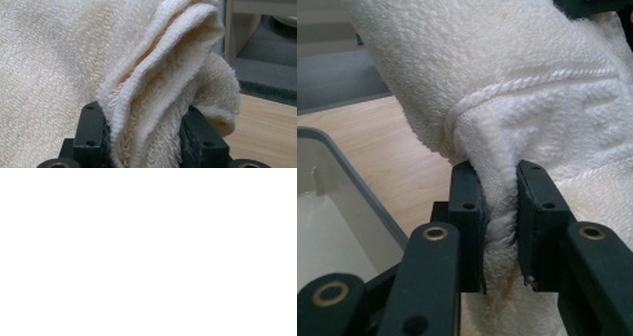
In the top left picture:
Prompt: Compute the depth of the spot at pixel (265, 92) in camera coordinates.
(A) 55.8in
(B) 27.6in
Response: A

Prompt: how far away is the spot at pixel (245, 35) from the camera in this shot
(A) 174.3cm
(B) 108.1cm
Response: A

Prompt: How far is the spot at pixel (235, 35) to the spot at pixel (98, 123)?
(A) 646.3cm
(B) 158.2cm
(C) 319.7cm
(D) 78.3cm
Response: B

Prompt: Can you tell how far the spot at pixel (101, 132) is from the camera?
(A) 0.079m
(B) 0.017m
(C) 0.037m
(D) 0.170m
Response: A

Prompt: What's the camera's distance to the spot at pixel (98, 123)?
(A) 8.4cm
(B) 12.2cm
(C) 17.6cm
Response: A

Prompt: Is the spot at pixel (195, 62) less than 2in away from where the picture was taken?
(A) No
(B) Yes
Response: A

